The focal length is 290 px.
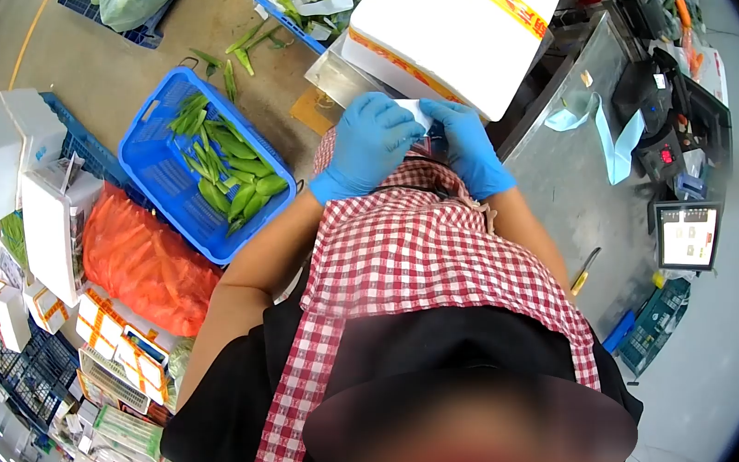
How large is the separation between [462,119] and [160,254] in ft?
3.80

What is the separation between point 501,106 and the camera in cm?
41.7

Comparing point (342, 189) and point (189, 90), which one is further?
point (189, 90)

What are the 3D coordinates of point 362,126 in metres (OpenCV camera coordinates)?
(-0.006, -0.108, 0.281)

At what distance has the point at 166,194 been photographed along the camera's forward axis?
3.160 feet

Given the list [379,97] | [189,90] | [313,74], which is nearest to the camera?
[379,97]

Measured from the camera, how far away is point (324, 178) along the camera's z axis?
1.025 feet

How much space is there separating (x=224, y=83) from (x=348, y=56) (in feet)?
2.58

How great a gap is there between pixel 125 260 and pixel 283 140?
0.90 meters

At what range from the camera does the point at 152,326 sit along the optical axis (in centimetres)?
114.9

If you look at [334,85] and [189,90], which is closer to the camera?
[334,85]

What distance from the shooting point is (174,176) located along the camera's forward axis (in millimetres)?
1062

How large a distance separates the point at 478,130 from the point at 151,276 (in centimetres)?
121.0

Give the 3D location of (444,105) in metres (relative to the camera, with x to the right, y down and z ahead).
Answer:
(0.094, -0.154, 0.319)

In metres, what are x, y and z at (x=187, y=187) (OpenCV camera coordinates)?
(-0.844, -0.200, 1.112)

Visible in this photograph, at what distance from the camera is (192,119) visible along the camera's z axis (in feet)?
3.45

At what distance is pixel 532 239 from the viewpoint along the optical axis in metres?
0.31

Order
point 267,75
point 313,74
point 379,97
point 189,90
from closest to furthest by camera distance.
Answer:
point 379,97
point 313,74
point 189,90
point 267,75

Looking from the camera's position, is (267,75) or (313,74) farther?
(267,75)

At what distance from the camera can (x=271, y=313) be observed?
0.577 feet

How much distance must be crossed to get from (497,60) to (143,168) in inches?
50.48

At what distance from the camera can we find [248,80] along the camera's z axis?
3.512 ft

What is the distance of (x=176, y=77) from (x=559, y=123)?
121.8cm
